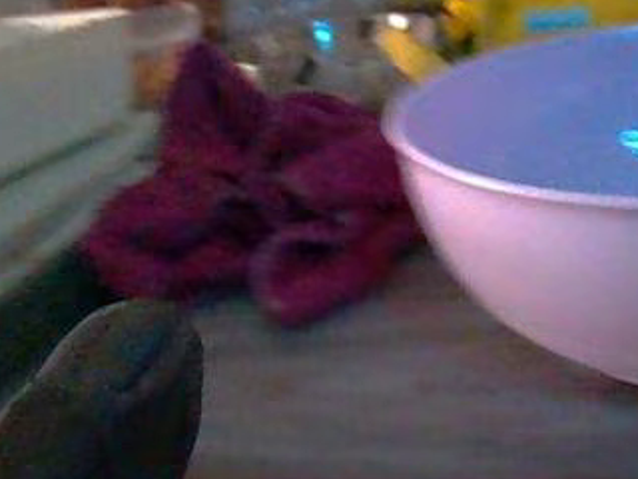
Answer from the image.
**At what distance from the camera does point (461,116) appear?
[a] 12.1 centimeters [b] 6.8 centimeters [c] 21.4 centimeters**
[c]

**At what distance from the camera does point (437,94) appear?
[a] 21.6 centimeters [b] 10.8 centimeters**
[a]

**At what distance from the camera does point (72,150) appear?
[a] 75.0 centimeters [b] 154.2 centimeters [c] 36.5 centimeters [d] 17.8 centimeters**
[c]

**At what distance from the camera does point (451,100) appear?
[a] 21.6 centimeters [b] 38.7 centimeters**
[a]

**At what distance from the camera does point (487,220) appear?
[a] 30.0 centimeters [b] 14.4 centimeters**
[b]

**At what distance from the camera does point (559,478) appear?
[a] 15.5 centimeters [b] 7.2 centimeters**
[a]

